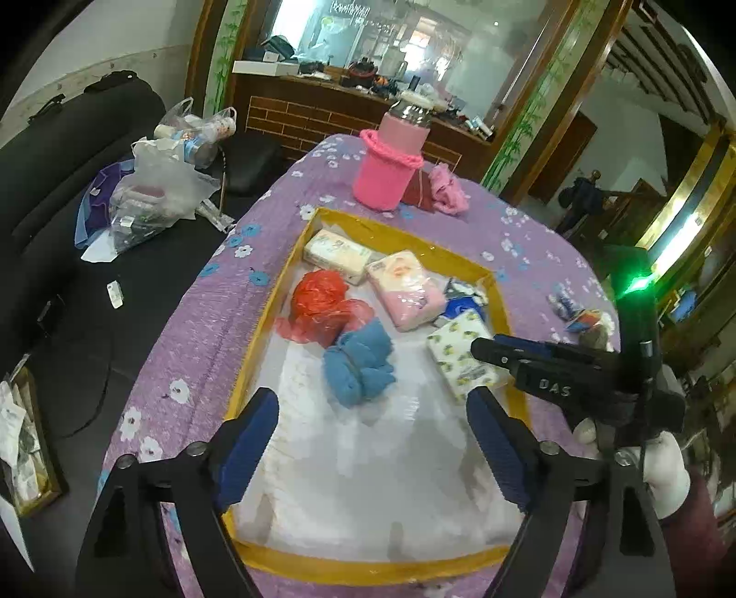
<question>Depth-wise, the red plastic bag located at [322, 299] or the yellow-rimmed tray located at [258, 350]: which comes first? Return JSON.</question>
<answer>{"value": "yellow-rimmed tray"}</answer>
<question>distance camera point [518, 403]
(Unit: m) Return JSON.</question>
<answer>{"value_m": 0.232}</answer>
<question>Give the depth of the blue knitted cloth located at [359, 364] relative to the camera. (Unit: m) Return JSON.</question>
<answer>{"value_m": 0.197}</answer>
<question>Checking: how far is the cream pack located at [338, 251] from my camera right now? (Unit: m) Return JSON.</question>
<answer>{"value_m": 0.280}</answer>
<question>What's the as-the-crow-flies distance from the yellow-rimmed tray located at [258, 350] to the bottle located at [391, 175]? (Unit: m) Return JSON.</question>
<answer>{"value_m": 0.298}</answer>
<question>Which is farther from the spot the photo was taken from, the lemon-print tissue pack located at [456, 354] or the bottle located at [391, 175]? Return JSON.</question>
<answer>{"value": "bottle"}</answer>
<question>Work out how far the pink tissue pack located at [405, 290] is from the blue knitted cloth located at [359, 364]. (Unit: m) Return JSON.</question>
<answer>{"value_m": 0.096}</answer>
